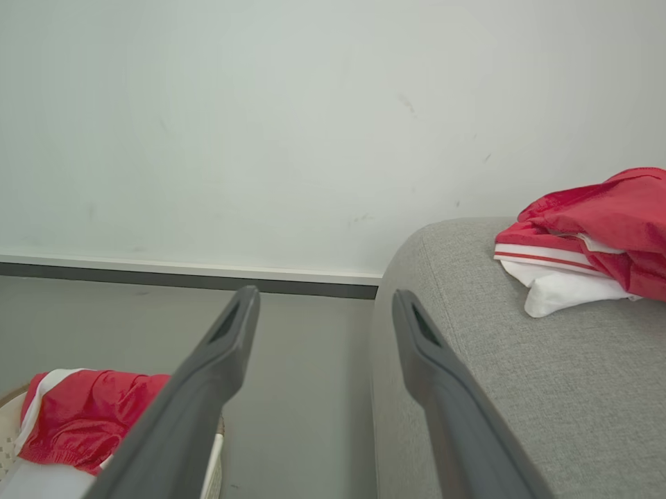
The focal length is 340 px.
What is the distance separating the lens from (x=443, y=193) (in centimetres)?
66.9

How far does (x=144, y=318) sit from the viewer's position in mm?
724

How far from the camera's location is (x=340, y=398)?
0.585 meters

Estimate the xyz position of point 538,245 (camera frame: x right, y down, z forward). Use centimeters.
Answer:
(18.9, -0.4, 31.1)

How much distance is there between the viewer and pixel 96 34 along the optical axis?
1.797 feet

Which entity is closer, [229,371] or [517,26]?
[229,371]

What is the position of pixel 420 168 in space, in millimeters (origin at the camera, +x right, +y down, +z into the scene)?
(161, -152, 645)

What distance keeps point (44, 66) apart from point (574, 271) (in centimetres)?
83.7

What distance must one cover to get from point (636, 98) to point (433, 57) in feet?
1.167

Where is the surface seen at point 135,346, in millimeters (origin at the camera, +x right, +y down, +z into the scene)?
(-403, 198, 657)

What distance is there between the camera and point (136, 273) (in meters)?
0.794

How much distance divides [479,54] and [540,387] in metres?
0.525

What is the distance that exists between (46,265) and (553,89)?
1.116 metres

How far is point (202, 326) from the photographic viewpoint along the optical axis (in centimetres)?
71.3

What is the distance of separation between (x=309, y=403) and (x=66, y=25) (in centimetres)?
74.9

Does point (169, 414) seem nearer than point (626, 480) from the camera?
Yes

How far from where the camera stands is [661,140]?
0.594 meters

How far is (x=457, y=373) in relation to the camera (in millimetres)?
74

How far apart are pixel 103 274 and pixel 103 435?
1.622 feet

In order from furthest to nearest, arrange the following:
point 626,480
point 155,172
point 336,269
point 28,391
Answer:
1. point 336,269
2. point 155,172
3. point 28,391
4. point 626,480

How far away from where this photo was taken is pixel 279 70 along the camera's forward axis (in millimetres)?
569

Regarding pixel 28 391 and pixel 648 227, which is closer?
pixel 648 227

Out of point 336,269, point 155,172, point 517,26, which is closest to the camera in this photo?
point 517,26
